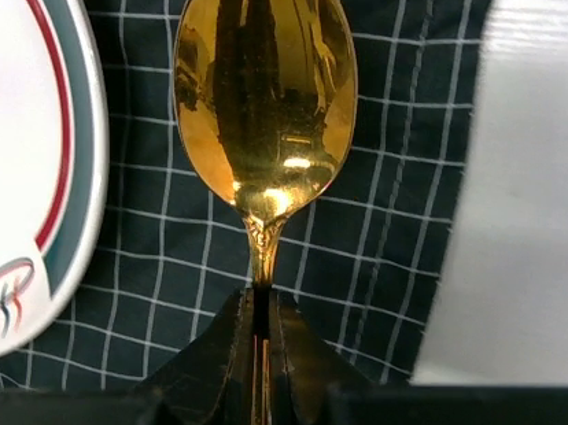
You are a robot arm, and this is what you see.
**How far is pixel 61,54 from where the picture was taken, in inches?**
Around 6.9 inches.

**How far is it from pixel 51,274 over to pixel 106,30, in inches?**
Best guess: 3.4 inches.

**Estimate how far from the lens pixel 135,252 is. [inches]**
It's roughly 7.6 inches from the lens.

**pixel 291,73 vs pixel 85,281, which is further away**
Pixel 85,281 is the farther one.

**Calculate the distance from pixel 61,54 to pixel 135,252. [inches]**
Best guess: 2.8 inches.

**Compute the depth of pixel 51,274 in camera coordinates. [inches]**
Around 7.5 inches.

